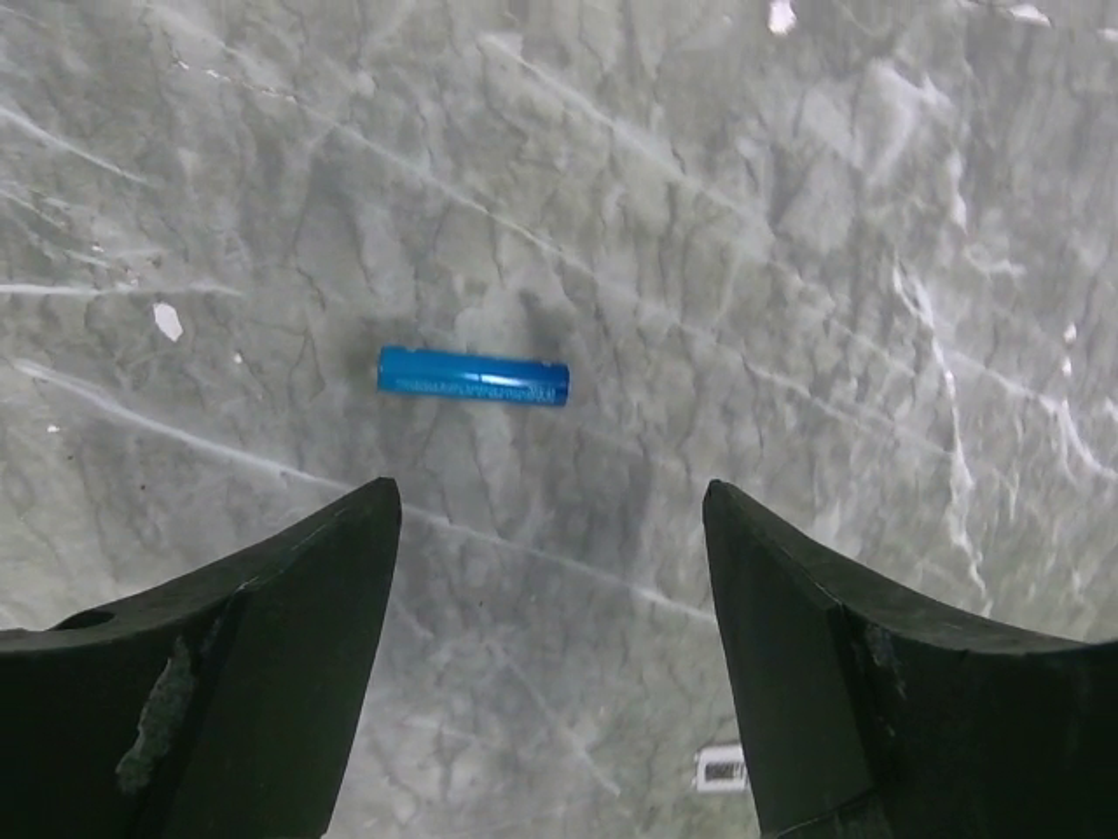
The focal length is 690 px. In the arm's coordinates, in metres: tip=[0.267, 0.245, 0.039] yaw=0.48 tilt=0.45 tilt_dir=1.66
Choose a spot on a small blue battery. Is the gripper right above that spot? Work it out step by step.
Small blue battery: at (406, 371)
Going straight down, the gripper lands at: (532, 439)
Offset right in the picture ≈ -0.028 m
Offset up in the picture ≈ 0.025 m
Picture right, in the arm's axes = (cos(yaw), sin(yaw)) = (cos(0.48), sin(0.48)) = (0.887, 0.462)
Picture up, in the arm's axes = (-sin(yaw), cos(yaw)) = (-0.462, 0.887)
Move = offset right * picture right + offset up * picture up = -0.028 * (0.887, 0.462) + 0.025 * (-0.462, 0.887) = (-0.036, 0.009) m
New position = tip + move = (0.267, 0.245) + (-0.036, 0.009) = (0.231, 0.254) m
Distance to move = sqrt((-0.036)^2 + 0.009^2) = 0.037 m
Lined up (within 0.02 m)? 0.037 >= 0.02, so no
